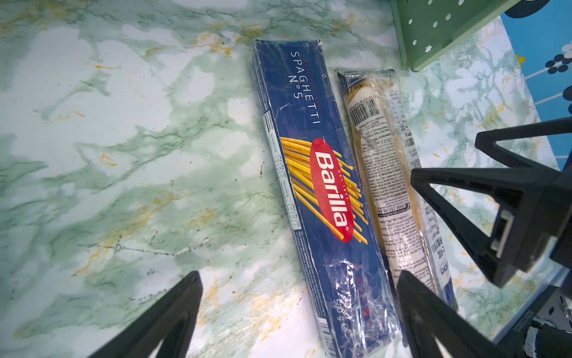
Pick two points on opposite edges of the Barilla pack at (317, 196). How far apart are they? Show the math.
True size ≈ 7.5 cm
Edge pixels: (285, 205), (361, 184)
Apparent size = √((361 − 285)² + (205 − 184)²) = 79 px
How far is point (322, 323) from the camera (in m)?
0.17
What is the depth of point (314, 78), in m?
0.19
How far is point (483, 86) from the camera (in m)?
0.35
